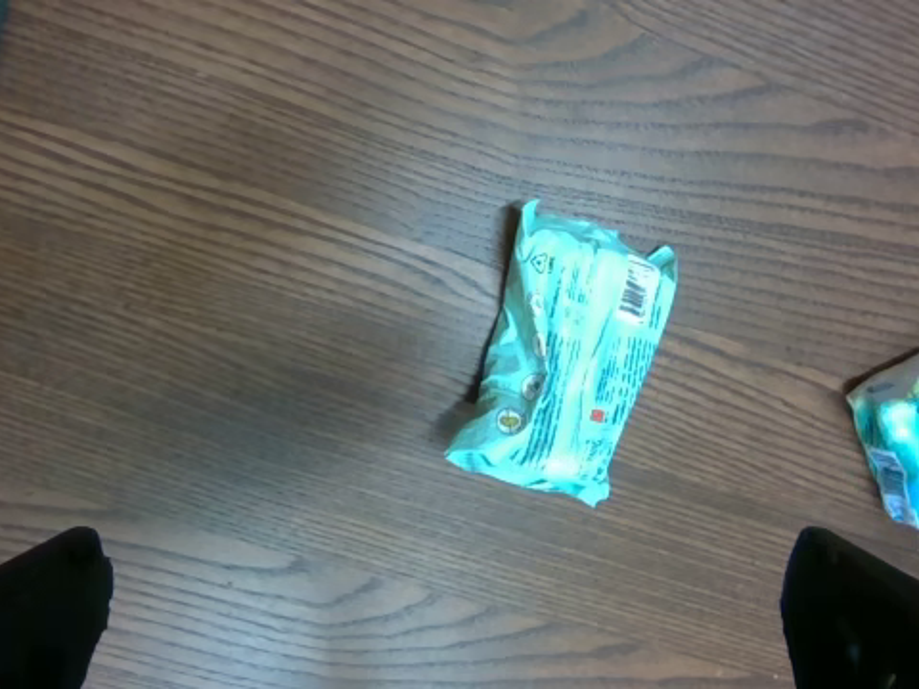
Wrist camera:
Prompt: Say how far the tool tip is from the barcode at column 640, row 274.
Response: Around 21.4 centimetres to the barcode at column 640, row 274.

